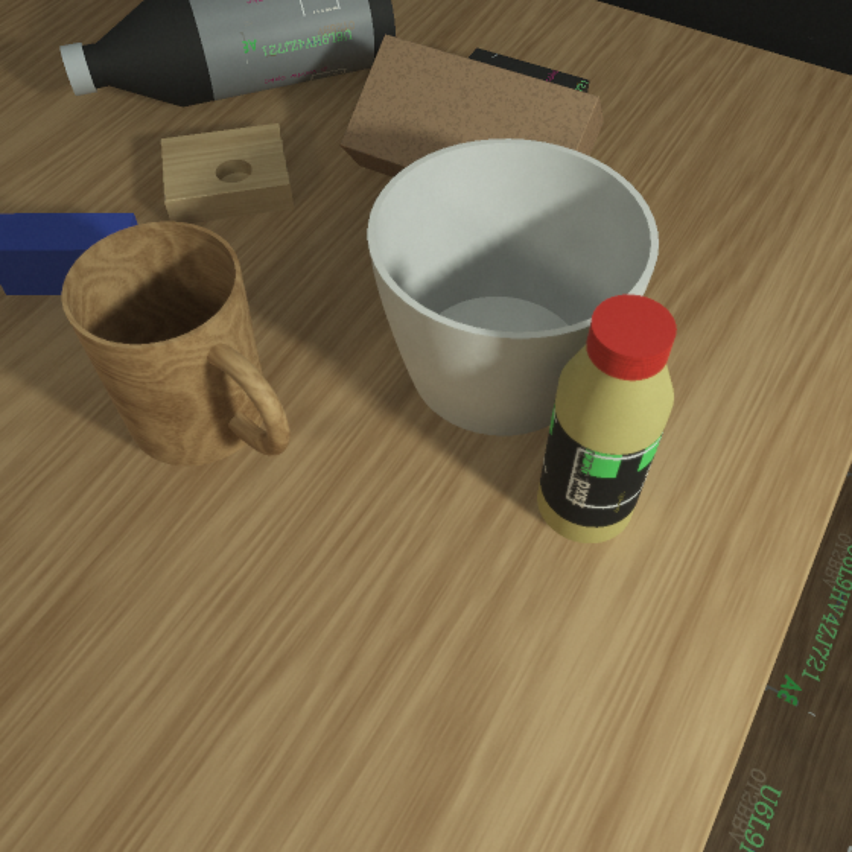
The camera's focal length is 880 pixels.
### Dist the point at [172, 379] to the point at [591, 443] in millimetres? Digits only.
175

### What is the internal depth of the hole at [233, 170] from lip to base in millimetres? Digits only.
10

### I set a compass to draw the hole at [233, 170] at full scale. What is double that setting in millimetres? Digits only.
22

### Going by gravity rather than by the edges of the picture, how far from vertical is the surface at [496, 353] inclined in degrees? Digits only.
6

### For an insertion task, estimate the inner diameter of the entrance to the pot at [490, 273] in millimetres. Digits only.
121

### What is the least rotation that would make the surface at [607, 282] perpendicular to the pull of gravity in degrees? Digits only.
79

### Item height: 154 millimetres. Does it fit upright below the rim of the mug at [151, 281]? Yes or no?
no

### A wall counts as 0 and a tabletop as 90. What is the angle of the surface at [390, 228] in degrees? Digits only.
7

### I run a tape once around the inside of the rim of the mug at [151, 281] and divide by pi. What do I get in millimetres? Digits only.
70

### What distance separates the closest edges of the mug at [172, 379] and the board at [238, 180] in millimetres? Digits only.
104

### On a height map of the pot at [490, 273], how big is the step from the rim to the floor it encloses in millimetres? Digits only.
88

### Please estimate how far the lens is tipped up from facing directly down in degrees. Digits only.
35

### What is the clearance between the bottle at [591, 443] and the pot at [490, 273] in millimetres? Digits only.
6

